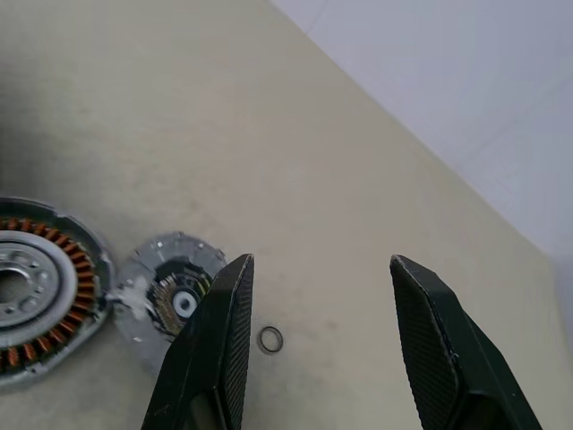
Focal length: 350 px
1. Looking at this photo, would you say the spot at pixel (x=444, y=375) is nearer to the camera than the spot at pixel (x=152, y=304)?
Yes.
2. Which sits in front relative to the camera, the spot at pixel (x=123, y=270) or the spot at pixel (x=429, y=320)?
The spot at pixel (x=429, y=320).
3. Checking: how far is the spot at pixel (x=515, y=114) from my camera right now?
524 mm.
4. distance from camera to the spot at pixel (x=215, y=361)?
65 mm.
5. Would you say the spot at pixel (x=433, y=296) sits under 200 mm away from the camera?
Yes.
